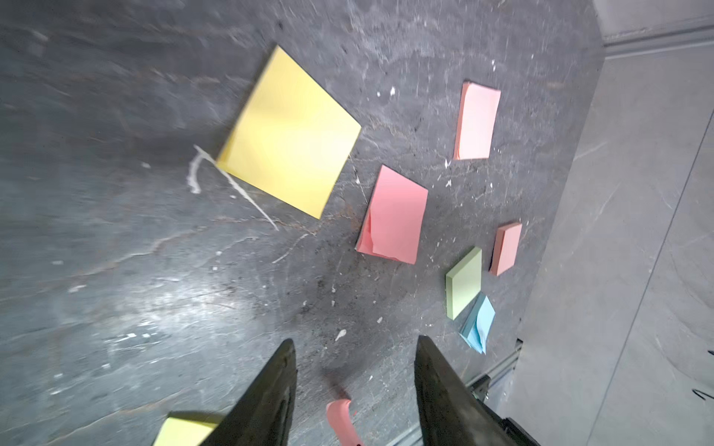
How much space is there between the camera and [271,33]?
0.482 feet

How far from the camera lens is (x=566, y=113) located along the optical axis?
0.491 meters

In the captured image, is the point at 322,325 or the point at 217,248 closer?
the point at 217,248

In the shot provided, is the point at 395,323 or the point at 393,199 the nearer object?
the point at 393,199

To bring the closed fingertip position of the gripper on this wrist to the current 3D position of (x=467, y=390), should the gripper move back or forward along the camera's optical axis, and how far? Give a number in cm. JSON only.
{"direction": "back", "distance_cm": 2.5}

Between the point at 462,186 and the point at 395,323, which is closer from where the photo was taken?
the point at 395,323

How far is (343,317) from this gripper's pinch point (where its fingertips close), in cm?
15.0

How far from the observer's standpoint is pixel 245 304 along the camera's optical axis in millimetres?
176

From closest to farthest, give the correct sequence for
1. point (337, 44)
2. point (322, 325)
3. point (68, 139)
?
point (68, 139), point (337, 44), point (322, 325)

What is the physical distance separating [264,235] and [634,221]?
79.1cm

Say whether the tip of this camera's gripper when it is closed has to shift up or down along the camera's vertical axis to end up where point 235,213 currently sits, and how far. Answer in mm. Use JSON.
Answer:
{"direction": "up", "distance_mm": 50}

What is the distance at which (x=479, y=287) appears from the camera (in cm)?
39.8

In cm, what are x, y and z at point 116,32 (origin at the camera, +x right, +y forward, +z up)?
(-10.6, 11.0, 7.5)

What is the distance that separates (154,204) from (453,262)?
331 millimetres

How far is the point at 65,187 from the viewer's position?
4.39 inches

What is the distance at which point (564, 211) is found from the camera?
65.7cm

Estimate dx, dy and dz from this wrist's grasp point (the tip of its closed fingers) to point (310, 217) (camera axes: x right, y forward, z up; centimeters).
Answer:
(-3.5, 9.7, 4.8)

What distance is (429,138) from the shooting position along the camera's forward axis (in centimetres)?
25.5

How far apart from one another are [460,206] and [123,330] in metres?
0.330

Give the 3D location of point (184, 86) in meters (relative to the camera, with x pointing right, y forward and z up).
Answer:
(-0.088, 0.128, 0.061)

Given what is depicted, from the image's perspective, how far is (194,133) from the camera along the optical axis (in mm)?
135

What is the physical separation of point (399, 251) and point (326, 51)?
0.560 ft

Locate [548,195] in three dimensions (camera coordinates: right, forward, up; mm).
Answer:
(418, 542, 35)

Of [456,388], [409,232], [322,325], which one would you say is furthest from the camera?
[409,232]

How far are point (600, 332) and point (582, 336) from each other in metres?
0.037

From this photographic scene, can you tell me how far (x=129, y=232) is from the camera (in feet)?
0.421

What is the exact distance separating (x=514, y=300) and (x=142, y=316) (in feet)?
2.131
